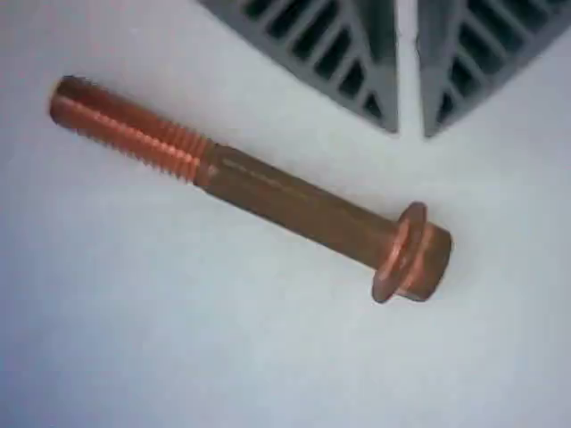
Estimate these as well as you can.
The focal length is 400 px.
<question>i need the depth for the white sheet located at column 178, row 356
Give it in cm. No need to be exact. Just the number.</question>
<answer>16</answer>
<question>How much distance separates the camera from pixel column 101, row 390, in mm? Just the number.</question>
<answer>158</answer>
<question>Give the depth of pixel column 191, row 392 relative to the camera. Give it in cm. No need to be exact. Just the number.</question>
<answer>15</answer>
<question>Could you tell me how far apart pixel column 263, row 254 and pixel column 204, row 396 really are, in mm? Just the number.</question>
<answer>58</answer>
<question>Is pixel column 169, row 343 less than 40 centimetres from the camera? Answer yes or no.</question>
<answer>yes</answer>
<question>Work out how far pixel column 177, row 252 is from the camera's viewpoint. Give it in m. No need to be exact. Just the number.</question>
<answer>0.17</answer>
